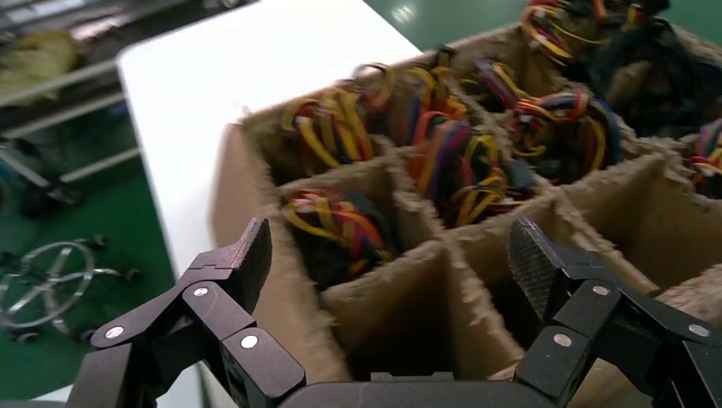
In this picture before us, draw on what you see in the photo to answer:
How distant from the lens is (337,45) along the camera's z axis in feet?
2.77

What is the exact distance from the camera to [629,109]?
1.092 feet

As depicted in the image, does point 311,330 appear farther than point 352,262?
No

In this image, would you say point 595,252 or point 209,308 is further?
point 595,252

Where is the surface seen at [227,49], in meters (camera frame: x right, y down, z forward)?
(-0.318, -0.372, 0.866)

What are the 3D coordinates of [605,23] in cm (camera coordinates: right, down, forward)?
(21.7, -16.6, 33.0)

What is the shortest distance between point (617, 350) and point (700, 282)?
0.520 feet

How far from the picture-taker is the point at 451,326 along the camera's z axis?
27.0cm

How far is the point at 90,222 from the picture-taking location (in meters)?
1.58

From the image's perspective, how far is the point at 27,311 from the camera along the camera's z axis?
1337 mm

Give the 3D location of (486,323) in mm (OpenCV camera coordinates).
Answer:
(69, 65, 207)

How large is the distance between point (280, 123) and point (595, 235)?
24.6 cm

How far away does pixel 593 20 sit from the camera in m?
0.34

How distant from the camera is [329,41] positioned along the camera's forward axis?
33.60 inches

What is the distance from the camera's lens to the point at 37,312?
1332mm

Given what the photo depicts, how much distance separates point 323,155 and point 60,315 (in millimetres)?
1481

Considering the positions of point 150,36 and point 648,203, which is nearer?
point 648,203

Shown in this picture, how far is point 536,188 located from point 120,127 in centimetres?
216.8

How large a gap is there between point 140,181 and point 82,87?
45.7 cm

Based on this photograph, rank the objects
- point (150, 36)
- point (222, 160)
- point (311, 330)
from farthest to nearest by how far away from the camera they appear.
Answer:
point (150, 36), point (222, 160), point (311, 330)

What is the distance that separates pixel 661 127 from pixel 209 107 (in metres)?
0.74

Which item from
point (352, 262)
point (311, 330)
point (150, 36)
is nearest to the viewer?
point (311, 330)

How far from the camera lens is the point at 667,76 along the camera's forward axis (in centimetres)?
31.6
